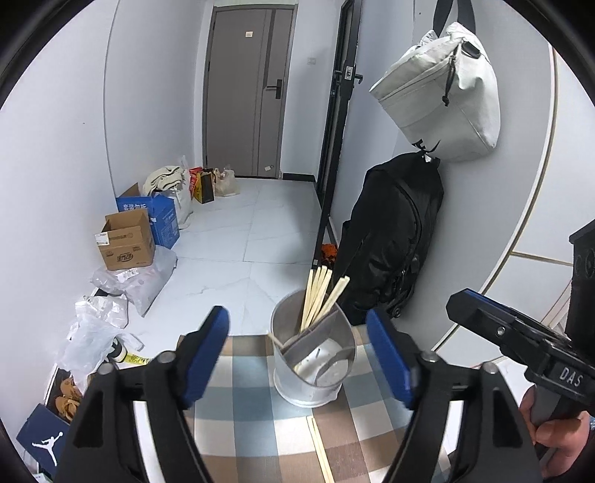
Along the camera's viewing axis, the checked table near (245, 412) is 292 mm out.
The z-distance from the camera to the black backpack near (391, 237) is 434 mm.
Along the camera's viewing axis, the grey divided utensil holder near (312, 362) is 346 mm out.
